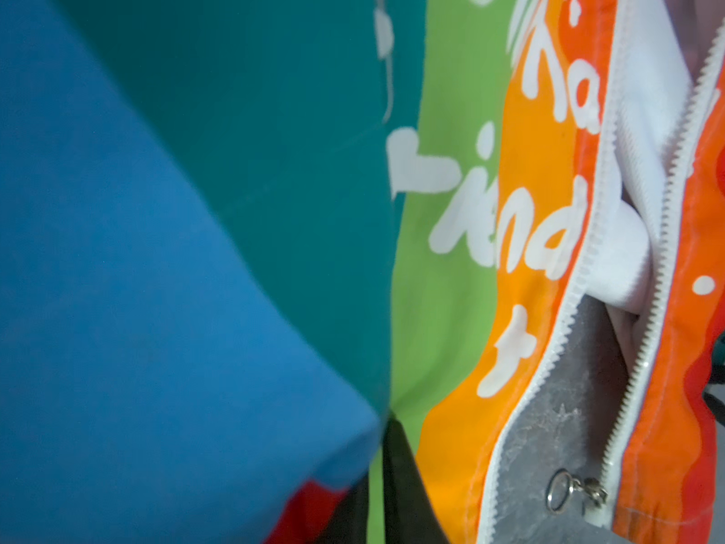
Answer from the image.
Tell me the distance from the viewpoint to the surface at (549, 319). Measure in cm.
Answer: The camera is 10.7 cm from the surface at (549, 319).
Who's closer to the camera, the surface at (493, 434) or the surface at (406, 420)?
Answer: That's the surface at (406, 420).
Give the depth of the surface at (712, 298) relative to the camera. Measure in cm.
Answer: Somewhere near 14.7 cm.
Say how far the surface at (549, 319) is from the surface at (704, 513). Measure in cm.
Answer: Roughly 18.4 cm.
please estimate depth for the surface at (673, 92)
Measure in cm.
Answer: Approximately 12.8 cm.
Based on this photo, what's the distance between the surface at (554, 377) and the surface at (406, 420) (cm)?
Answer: It's about 10.0 cm.
